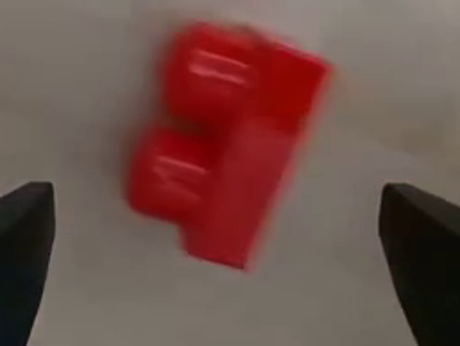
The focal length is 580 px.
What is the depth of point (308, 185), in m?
0.20
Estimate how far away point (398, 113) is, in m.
0.20
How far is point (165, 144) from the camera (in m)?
0.16
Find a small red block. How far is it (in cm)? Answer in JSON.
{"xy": [222, 142], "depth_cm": 16.0}
